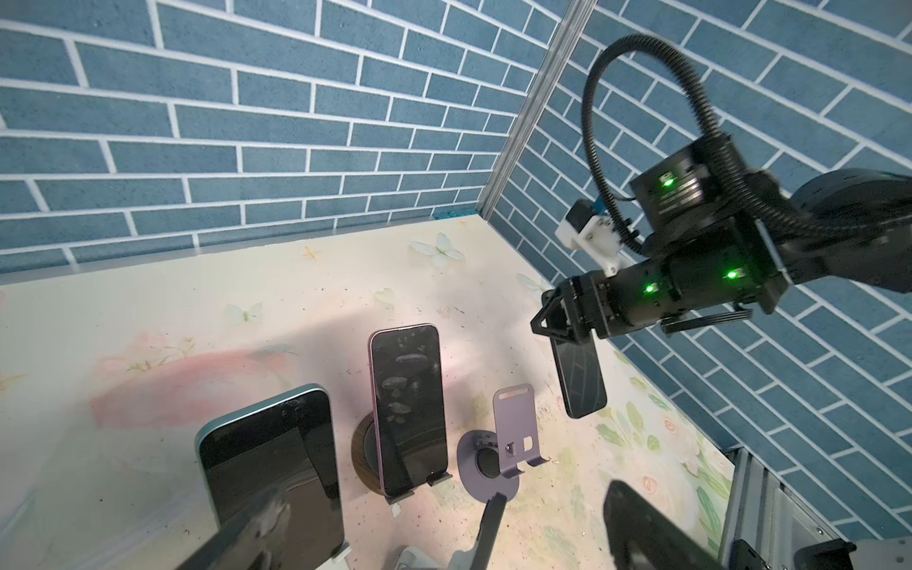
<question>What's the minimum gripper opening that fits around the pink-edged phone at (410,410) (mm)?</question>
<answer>Approximately 71 millimetres.</answer>
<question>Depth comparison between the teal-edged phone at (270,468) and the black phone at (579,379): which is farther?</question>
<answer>The farther one is the black phone.</answer>
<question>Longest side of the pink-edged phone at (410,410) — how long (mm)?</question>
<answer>Looks like 149 millimetres.</answer>
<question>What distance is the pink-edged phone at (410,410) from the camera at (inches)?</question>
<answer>12 inches from the camera.</answer>
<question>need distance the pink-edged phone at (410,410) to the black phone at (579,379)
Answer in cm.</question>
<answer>Looks like 21 centimetres.</answer>
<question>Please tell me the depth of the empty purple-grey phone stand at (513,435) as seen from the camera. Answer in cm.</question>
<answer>It's 34 centimetres away.</answer>
